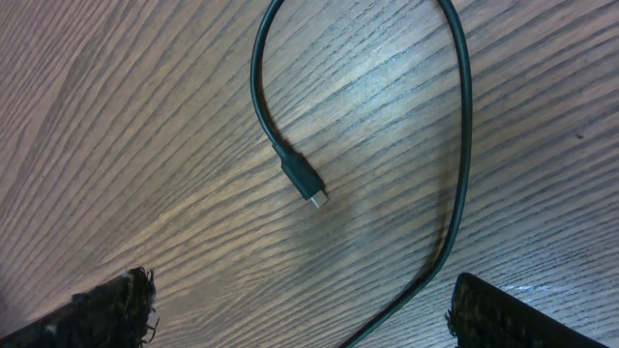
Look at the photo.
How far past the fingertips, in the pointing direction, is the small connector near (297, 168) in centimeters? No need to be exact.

8

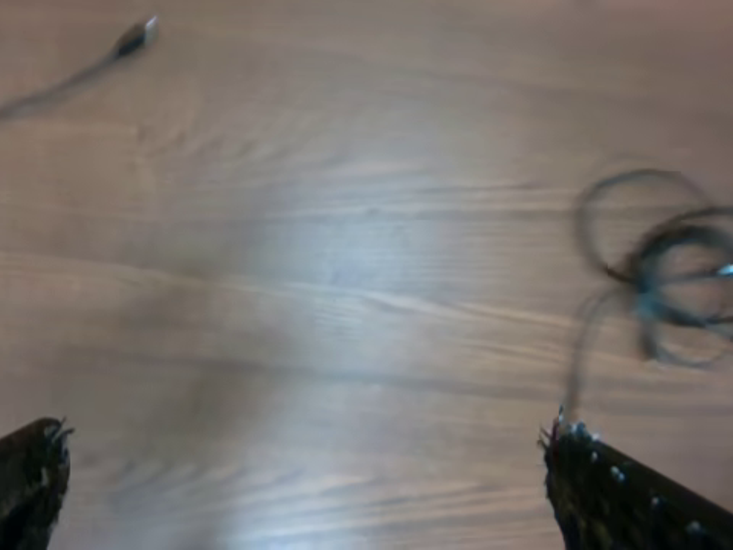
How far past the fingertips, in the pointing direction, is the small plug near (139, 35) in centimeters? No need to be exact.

41

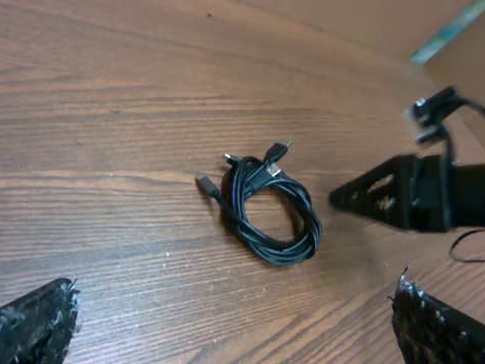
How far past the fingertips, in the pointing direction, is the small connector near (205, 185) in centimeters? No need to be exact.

23

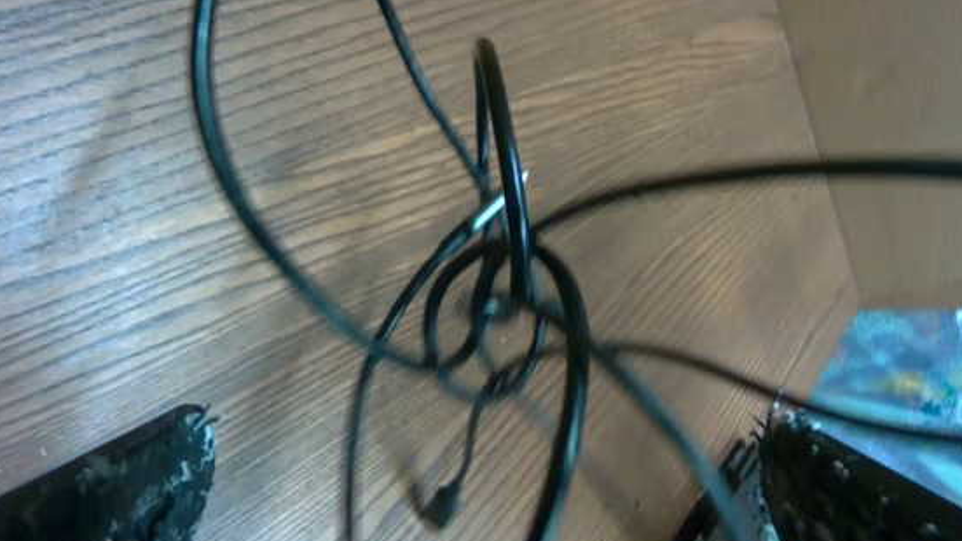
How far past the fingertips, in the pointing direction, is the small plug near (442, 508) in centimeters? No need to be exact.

15

